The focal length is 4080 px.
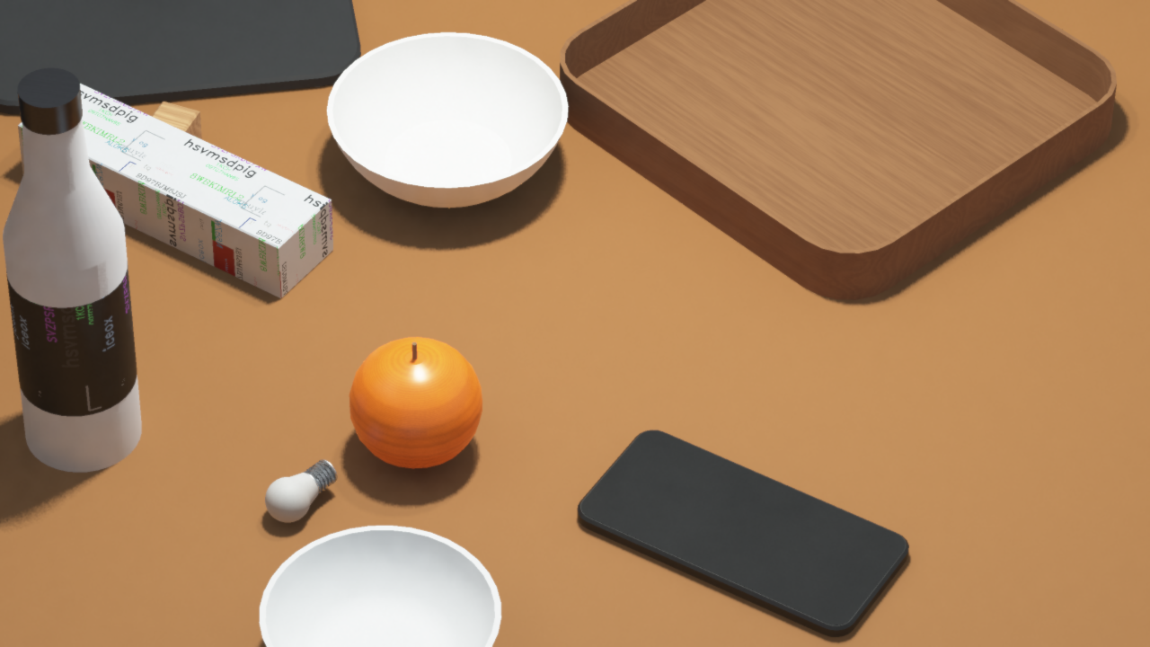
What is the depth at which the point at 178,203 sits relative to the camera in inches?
86.32

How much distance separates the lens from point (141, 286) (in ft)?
7.21

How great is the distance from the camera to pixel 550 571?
2.04 meters

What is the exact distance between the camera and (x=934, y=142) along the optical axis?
2.29 m

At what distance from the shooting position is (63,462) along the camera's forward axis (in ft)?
6.85

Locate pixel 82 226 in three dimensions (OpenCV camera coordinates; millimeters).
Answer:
(-241, -47, 1993)

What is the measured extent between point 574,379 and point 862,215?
204 mm

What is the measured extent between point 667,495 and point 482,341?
0.15m

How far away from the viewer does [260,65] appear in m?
2.32

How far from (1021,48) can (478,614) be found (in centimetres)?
54.9

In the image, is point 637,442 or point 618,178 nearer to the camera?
point 637,442

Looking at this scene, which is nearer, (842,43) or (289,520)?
(289,520)

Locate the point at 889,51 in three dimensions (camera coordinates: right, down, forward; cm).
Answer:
(18.0, -15.6, 234.3)

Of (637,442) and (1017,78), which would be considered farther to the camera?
(1017,78)

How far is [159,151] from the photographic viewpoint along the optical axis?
2220 millimetres

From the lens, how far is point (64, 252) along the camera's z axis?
1.99m

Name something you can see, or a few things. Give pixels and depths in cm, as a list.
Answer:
- bulb (298, 491): 205.5 cm
- box (204, 197): 219.3 cm

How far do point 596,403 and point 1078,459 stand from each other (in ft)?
0.83
